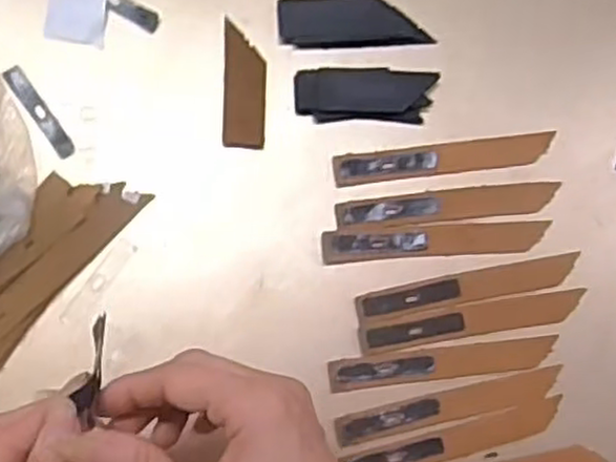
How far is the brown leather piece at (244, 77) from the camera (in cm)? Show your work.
Opposite edges: (232, 21), (230, 148)
Real span: about 6.9 cm
Span in the image = sqrt((232 - 230)^2 + (148 - 21)^2) = 127 px
Focal length: about 760 px
Distance = focal length * real span / span in the image = 760 * 6.9 / 127 = 41.3 cm
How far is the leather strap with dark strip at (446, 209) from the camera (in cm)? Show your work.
Opposite edges: (334, 216), (554, 196)
Real span: about 12.1 cm
Span in the image = sqrt((554 - 334)^2 + (216 - 196)^2) = 221 px
Distance = focal length * real span / span in the image = 760 * 12.1 / 221 = 41.6 cm
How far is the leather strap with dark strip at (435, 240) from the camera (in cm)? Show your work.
Opposite edges: (321, 247), (544, 234)
Real span: about 12.2 cm
Span in the image = sqrt((544 - 321)^2 + (247 - 234)^2) = 223 px
Distance = focal length * real span / span in the image = 760 * 12.2 / 223 = 41.6 cm
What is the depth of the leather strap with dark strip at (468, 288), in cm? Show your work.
Opposite edges: (356, 308), (573, 267)
Real span: about 12.1 cm
Span in the image = sqrt((573 - 356)^2 + (308 - 267)^2) = 221 px
Distance = focal length * real span / span in the image = 760 * 12.1 / 221 = 41.6 cm
